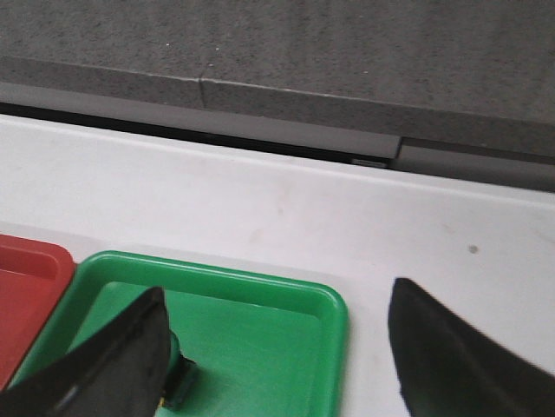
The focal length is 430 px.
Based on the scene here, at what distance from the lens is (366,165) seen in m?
0.514

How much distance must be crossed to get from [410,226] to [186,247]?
0.765 ft

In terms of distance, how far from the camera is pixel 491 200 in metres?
0.468

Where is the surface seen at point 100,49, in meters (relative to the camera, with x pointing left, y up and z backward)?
(0.205, 0.174, -0.505)

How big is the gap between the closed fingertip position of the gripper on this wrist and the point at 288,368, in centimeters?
26.5

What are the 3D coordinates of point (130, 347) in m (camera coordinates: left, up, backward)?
(0.029, -0.030, -0.087)

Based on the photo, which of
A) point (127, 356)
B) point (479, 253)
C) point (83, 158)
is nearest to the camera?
point (127, 356)

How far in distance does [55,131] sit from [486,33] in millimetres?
549

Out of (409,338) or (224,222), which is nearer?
(409,338)

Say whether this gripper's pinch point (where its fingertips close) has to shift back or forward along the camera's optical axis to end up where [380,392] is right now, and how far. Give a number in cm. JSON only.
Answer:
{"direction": "forward", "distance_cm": 22.8}

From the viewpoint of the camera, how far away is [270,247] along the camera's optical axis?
0.434 meters

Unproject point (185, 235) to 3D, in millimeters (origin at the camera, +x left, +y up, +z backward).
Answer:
(94, -39, -448)

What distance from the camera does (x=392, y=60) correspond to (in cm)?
47.5

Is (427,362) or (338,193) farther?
(338,193)

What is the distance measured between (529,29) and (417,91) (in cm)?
19.2

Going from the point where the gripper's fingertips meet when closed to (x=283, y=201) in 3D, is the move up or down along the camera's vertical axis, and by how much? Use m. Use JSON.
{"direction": "up", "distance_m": 0.029}

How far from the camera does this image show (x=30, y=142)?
1.814ft

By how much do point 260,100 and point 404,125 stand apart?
0.502 feet

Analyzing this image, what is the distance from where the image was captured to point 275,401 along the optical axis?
342mm

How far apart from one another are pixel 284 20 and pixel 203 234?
290mm

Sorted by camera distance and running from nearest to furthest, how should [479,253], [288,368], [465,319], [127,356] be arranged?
1. [127,356]
2. [288,368]
3. [465,319]
4. [479,253]

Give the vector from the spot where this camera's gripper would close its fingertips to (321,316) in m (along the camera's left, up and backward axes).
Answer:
(-0.038, -0.072, -0.262)

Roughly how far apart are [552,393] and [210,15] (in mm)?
568

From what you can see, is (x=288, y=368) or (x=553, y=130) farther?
(x=553, y=130)

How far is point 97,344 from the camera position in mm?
84

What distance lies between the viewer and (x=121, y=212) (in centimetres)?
47.3

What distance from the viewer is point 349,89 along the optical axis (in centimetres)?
44.4
